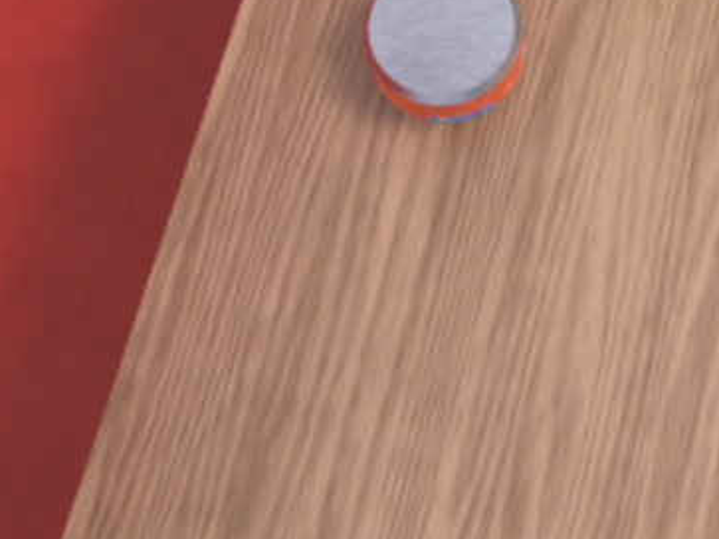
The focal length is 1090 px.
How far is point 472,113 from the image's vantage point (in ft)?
1.90

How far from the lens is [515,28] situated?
0.56 m

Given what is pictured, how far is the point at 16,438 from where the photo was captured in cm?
97.6

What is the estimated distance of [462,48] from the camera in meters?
0.56
